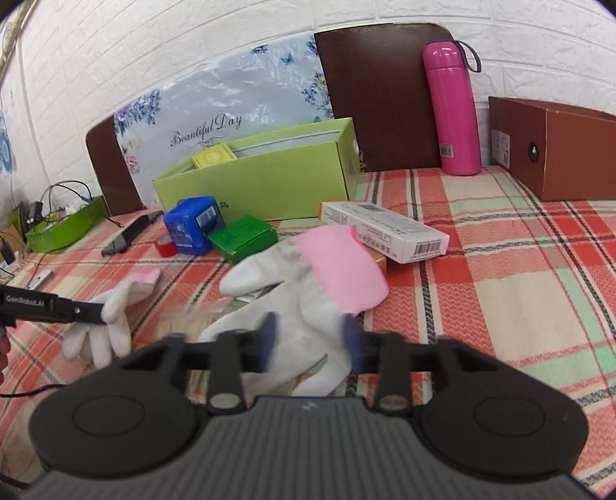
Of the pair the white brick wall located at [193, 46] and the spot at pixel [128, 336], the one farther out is the white brick wall located at [193, 46].
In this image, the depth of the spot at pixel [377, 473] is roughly 4 centimetres.
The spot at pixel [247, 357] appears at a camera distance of 9 centimetres.
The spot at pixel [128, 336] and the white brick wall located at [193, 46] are 51 centimetres apart.
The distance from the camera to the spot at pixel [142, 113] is 48 centimetres.
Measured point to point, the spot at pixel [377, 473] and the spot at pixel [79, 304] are 23 centimetres apart.
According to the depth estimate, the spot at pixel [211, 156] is 45 centimetres from the camera.
